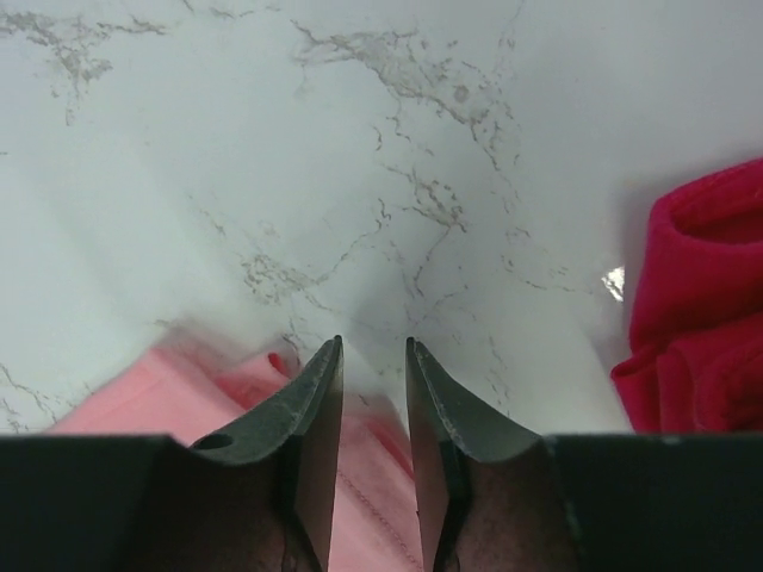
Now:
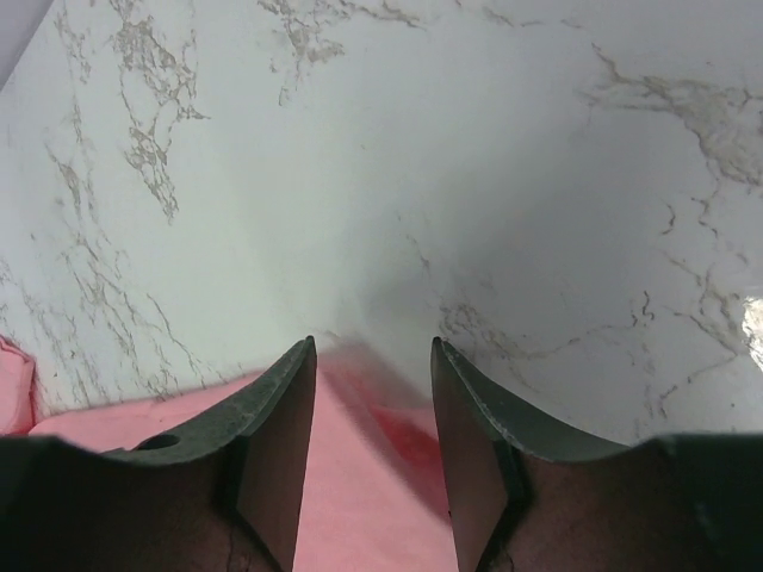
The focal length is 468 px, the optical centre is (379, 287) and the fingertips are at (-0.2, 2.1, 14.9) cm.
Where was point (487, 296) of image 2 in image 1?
[273, 241]
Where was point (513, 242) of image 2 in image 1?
[280, 190]
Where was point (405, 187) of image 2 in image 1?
[189, 169]
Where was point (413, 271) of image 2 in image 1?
[212, 239]
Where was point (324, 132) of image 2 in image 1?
[112, 139]
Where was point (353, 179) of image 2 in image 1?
[145, 174]
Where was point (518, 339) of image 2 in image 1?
[305, 269]
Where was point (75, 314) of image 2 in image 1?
out of view
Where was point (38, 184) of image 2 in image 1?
out of view
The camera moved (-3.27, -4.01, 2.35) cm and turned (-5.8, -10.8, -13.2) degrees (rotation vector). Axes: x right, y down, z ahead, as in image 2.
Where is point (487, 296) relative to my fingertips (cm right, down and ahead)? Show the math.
Same point in image 1: (273, 241)
Lens distortion: small
Without the rotation = (273, 241) rotated by (5.8, 10.8, 13.2) degrees = (380, 181)
Disparity in y = 181 - 296 = -115 px
Pixels from centre = 181 - 287 = -106 px
Depth = (focal length × move down - pixels from centre × move ahead) / disparity = (468 × (-4.01) - (-106) × 2.35) / (-115) = (-1876.68 - (-249.1)) / (-115) = -1627.58 / (-115) = 14.2 cm
Right of the camera = (x - centre x) × depth / focal length = (487 - 379) × 14.2 / 468 = 3.3 cm
Down from the camera = (y - centre y) × depth / focal length = (296 - 287) × 14.2 / 468 = 0.3 cm
Offset = (right, down, depth) - fingertips = (3.3, 0.3, 14.2) - (-0.2, 2.1, 14.9) = (3.5, -1.8, -0.7) cm
If I closed now, would that point be between the fingertips? maybe
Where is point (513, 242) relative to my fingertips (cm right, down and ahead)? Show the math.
Same point in image 1: (280, 190)
Lens distortion: small
Without the rotation = (280, 190) rotated by (5.8, 10.8, 13.2) degrees = (398, 131)
Disparity in x = 398 - 513 = -115 px
Pixels from centre = 398 - 379 = 19 px
Depth = (focal length × move right - pixels from centre × move ahead) / disparity = (468 × (-3.27) - 19 × 2.35) / (-115) = (-1530.36 - 44.65) / (-115) = -1575.01 / (-115) = 13.7 cm
Right of the camera = (x - centre x) × depth / focal length = (513 - 379) × 13.7 / 468 = 3.9 cm
Down from the camera = (y - centre y) × depth / focal length = (242 - 287) × 13.7 / 468 = -1.3 cm
Offset = (right, down, depth) - fingertips = (3.9, -1.3, 13.7) - (-0.2, 2.1, 14.9) = (4.1, -3.4, -1.2) cm
If I closed now, would that point be between the fingertips? no
